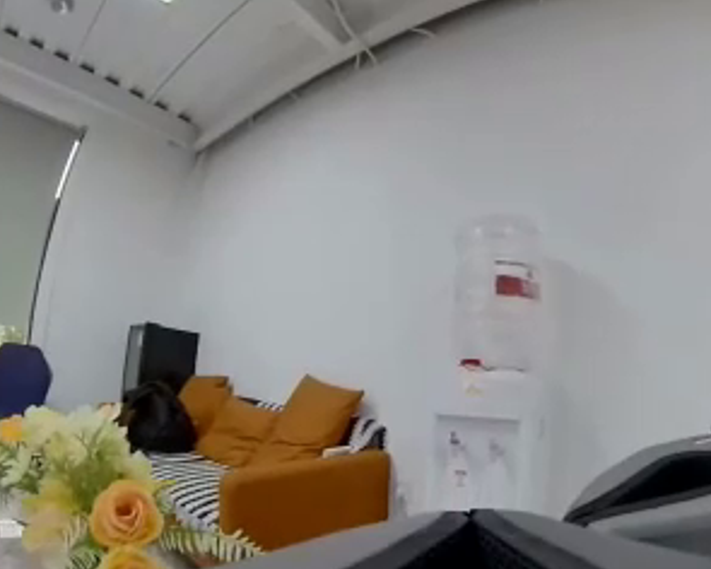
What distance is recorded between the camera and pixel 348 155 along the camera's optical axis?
82.86 inches

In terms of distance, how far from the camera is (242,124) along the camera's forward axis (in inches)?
134.58

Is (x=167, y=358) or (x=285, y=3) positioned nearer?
(x=285, y=3)

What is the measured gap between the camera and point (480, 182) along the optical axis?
4.705 feet

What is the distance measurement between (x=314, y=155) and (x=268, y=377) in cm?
137.8

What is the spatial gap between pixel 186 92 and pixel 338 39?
5.647 ft

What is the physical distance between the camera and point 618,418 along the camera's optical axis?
860mm

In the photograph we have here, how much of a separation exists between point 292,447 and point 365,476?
33.2cm

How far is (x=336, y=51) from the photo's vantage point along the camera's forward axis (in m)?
2.25

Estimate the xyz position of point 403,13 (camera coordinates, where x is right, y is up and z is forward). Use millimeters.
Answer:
(187, 1584, 1898)

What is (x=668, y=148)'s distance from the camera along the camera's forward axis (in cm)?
92.7

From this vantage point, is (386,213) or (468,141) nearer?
(468,141)

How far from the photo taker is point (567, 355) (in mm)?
1023

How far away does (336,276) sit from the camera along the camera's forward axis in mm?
1890

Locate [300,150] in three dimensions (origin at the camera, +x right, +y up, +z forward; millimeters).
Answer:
(-395, 899, 2497)

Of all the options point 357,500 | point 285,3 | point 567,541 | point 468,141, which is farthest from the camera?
point 285,3

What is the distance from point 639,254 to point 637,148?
0.42 meters

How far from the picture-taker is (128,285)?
3257 millimetres

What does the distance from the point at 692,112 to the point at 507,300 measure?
1017 millimetres

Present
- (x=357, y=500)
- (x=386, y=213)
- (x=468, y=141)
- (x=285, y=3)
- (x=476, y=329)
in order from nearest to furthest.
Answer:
(x=476, y=329) → (x=357, y=500) → (x=468, y=141) → (x=386, y=213) → (x=285, y=3)

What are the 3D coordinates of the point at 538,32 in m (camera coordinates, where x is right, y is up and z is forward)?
(0.793, 1.259, 1.440)

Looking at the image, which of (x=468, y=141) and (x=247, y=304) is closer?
(x=468, y=141)

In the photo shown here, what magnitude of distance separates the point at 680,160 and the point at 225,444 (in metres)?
2.30
